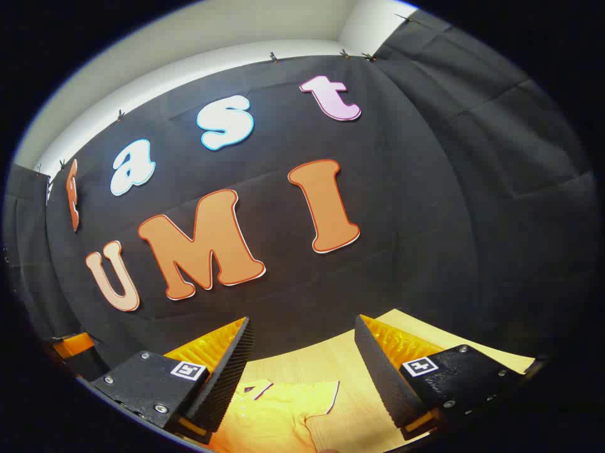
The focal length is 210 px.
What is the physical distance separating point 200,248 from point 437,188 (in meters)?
0.888

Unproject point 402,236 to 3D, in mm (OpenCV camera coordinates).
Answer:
(363, 38, 670)

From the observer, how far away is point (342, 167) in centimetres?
65.4

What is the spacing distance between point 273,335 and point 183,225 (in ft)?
1.671

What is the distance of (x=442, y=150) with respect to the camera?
26.01 inches

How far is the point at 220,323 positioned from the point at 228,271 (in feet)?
0.727

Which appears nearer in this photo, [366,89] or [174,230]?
[174,230]

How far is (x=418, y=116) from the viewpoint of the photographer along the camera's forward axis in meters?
0.677

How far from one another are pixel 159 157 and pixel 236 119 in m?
0.336

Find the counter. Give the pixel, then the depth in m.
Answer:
[334,361], 0.492 m

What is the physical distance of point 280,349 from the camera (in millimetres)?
600

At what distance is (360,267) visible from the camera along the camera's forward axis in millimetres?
643

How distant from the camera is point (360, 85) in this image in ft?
2.345

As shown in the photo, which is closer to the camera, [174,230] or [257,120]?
[174,230]

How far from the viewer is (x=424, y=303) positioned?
26.03 inches

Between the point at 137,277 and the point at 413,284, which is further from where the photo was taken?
the point at 413,284

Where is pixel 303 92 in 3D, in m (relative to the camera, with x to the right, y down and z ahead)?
(0.009, -0.651, 0.687)

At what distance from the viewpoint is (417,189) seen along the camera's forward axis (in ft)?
2.178
